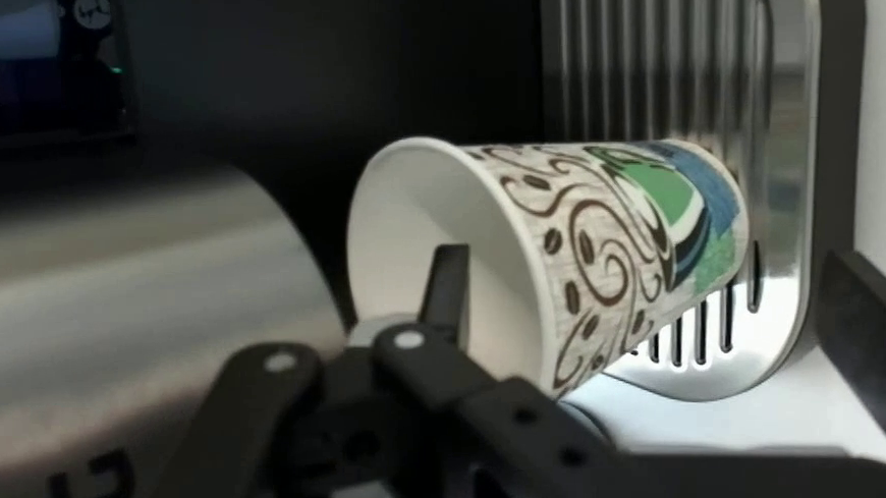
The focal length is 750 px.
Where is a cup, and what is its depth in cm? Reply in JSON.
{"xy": [603, 239], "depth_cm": 19.6}
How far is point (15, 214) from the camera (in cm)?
13.3
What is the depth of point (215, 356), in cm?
13.1
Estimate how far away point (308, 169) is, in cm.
24.6
